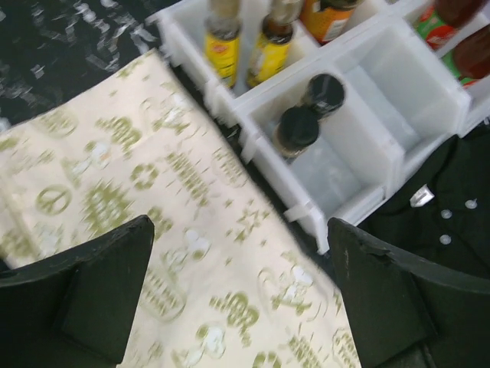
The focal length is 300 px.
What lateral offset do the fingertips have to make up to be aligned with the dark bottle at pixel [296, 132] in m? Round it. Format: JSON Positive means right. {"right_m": 0.05}
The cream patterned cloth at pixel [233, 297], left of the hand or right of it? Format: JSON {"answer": "left"}
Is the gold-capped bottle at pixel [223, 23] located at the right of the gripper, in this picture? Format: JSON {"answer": false}
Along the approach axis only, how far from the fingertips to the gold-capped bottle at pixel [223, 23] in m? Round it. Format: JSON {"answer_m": 0.21}
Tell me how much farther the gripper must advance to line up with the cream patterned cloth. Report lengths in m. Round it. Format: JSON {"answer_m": 0.03}
